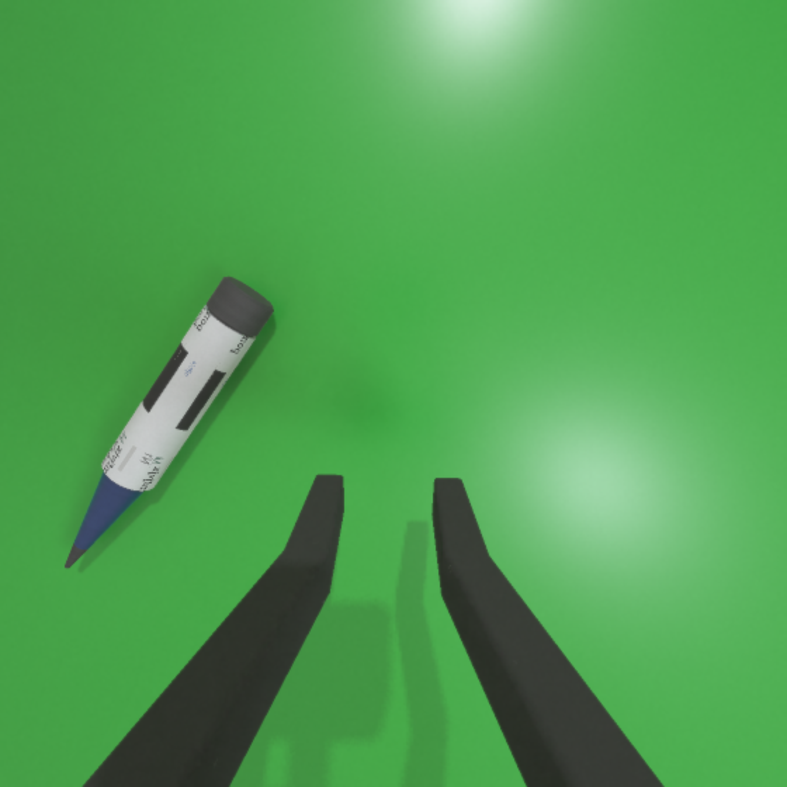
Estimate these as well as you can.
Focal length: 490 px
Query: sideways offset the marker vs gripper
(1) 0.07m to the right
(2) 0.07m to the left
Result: 2
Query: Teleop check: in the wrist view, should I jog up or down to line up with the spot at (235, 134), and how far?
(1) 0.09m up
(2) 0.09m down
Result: 1
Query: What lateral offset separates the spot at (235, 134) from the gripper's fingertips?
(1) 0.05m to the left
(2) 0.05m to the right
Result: 1
